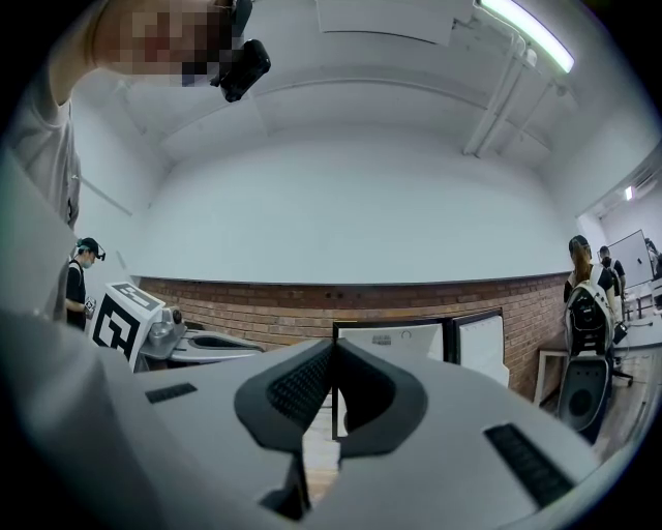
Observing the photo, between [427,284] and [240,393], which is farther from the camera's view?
[427,284]

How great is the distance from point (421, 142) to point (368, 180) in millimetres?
849

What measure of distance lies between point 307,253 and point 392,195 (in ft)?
2.313

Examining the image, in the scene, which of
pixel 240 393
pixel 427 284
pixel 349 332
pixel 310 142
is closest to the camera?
pixel 240 393

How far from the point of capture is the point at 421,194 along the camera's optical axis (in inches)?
39.02

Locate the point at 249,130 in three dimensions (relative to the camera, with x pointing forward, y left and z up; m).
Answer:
(1.311, 0.928, 1.494)

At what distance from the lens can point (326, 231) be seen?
0.944 metres

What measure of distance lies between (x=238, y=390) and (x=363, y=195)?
112.2 centimetres

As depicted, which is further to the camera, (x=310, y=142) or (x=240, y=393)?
(x=310, y=142)

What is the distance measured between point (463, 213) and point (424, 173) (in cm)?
44.3

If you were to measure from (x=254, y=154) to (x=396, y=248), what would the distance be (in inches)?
59.98

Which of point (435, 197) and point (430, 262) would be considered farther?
point (435, 197)

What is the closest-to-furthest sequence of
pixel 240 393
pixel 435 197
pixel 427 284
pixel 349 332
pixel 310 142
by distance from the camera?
pixel 240 393 → pixel 349 332 → pixel 427 284 → pixel 435 197 → pixel 310 142

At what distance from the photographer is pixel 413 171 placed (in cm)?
105.9

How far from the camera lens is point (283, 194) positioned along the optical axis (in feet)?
3.457

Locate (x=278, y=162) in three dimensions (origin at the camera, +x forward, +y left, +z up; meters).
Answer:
(1.166, 0.464, 0.880)

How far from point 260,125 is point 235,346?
205.1 cm

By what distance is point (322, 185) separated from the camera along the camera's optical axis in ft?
3.446

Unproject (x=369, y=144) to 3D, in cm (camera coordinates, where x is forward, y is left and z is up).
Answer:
(117.2, -32.9, 106.6)

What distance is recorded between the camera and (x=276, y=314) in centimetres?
94.3

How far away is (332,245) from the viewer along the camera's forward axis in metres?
0.913

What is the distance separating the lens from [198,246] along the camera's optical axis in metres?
1.003

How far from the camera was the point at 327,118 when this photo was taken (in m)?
1.258
